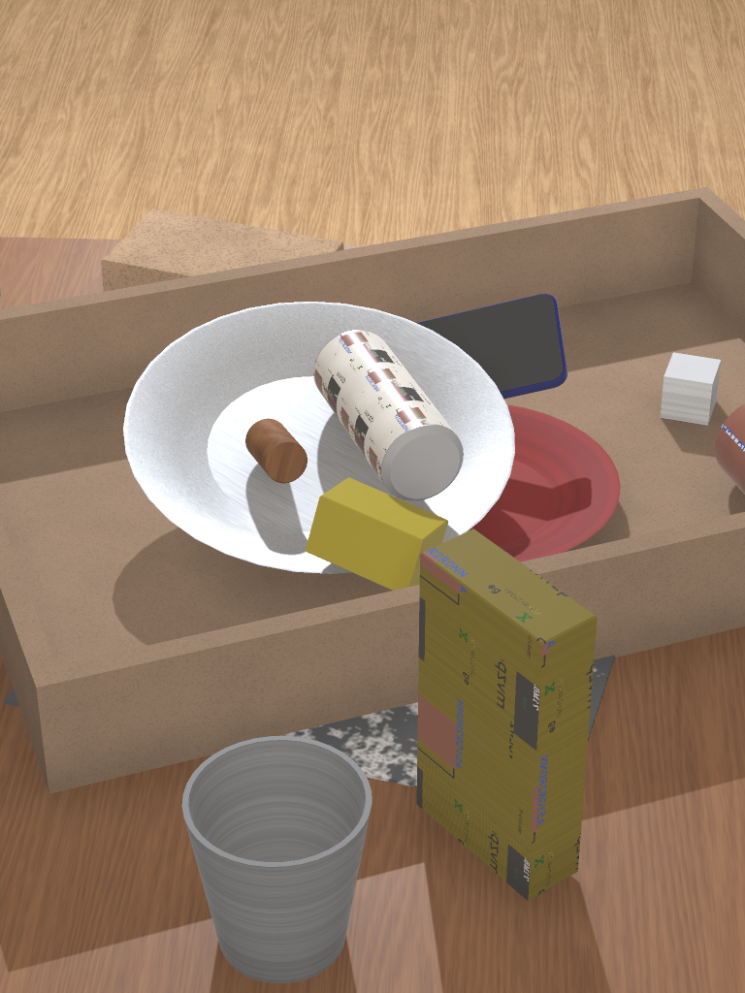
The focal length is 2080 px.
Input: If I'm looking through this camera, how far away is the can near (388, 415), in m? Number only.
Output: 1.25
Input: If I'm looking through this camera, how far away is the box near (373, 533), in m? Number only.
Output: 1.20
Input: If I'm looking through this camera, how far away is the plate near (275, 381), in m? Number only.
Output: 1.37
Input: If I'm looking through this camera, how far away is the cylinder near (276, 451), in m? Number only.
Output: 1.27
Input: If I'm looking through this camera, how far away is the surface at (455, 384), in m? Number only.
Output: 1.36
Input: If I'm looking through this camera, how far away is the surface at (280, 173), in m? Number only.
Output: 3.63
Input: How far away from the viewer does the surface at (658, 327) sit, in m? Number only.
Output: 1.53
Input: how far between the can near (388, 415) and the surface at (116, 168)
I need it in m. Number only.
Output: 2.49
